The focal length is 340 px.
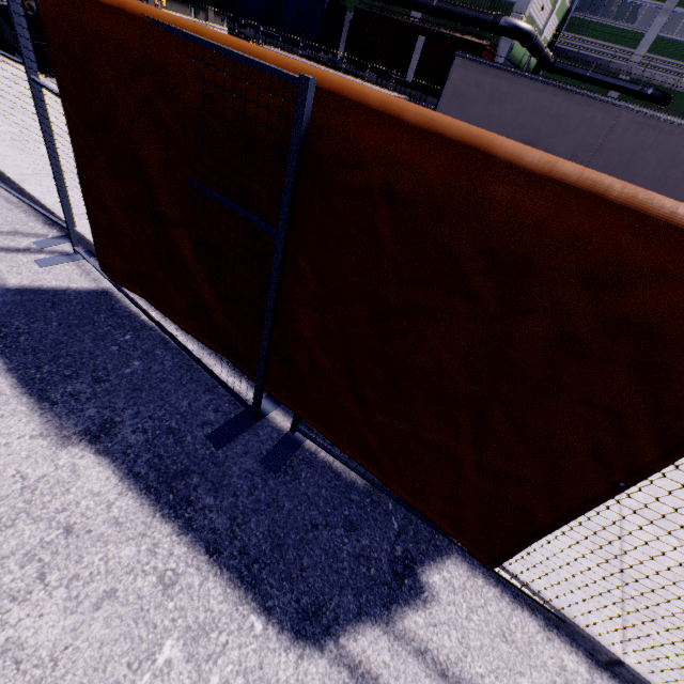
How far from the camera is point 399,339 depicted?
1729mm

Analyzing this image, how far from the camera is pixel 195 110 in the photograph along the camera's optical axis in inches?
70.0

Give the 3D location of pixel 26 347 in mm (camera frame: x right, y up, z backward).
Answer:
(-2529, -47, -2738)

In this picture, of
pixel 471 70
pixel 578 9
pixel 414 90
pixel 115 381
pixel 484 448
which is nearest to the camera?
pixel 484 448

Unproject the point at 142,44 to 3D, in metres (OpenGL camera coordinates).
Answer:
(-1.03, 1.54, -1.77)

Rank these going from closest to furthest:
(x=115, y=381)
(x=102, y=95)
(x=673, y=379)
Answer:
(x=673, y=379), (x=102, y=95), (x=115, y=381)

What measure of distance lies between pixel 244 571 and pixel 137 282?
2380 millimetres

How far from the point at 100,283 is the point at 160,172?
198 cm

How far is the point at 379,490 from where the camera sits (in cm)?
252

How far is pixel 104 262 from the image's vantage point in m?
3.04

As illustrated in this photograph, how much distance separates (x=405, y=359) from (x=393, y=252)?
1.79 ft

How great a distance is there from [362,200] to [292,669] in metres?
2.34

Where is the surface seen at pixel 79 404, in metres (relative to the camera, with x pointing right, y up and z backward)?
(-1.92, -0.46, -2.50)

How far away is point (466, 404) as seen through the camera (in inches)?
66.1

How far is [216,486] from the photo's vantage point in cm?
232

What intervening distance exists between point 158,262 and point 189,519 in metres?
1.83

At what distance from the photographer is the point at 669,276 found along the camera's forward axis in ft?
3.57

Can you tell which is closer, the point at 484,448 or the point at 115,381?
the point at 484,448

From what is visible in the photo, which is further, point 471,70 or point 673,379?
point 471,70

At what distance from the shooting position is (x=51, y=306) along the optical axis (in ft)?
10.3

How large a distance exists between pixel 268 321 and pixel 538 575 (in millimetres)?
2447

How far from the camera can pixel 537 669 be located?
2.02 m
